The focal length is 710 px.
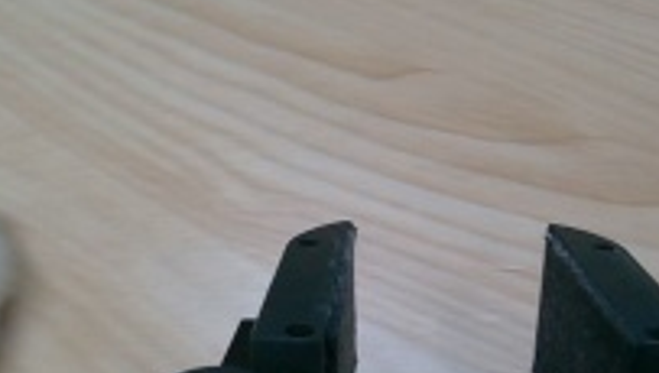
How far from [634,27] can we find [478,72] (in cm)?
5.8

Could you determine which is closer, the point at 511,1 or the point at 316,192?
the point at 316,192

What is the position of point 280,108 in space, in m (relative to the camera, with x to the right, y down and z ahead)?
(-0.013, -0.021, 0.200)

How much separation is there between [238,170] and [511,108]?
0.252 feet

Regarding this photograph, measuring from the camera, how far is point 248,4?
239 millimetres

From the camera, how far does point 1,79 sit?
21.5cm

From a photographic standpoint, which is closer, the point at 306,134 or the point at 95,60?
the point at 306,134

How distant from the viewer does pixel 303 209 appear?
0.173 meters

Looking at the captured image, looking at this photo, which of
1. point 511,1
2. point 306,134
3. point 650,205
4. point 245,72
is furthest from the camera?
point 511,1

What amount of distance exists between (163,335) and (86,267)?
2.8cm

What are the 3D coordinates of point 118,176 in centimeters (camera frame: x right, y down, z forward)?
(-5.3, -0.2, 18.4)

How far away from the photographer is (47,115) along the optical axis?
0.665 feet

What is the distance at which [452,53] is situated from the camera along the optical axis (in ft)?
0.710

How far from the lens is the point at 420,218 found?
0.169 m

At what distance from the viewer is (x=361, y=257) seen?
0.529 ft

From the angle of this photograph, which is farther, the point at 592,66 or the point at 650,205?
the point at 592,66

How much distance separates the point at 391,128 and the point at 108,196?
7.4 centimetres

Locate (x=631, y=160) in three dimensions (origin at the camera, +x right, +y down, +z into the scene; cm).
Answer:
(7.9, -0.7, 18.0)

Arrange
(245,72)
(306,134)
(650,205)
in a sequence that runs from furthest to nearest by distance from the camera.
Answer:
(245,72) → (306,134) → (650,205)

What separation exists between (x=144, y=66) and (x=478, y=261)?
117mm

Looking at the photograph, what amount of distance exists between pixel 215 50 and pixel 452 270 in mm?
107

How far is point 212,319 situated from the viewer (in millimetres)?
151

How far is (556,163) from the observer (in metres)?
0.180
